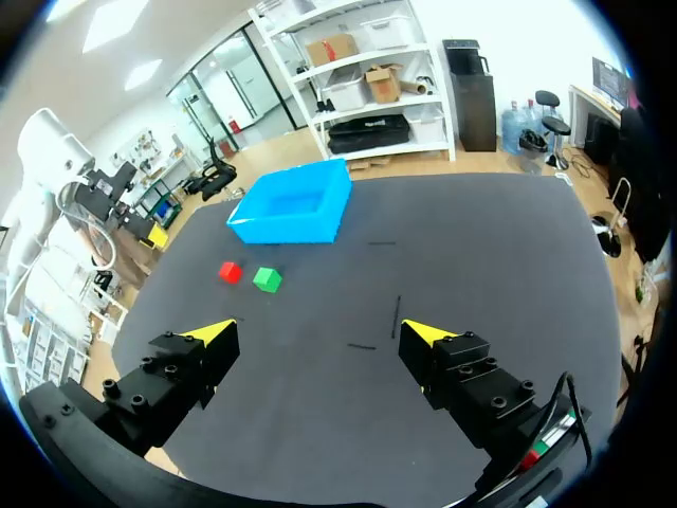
Query: What's the 3D distance pixel (348,161) to pixel (232,123)?
Result: 9.9 ft
Query: Could you check which is nearer to the camera, pixel (436,278) or pixel (196,134)?
Result: Pixel (436,278)
Query: If I'm looking through this camera, how far away is pixel (266,163)?
Result: 9.4 ft
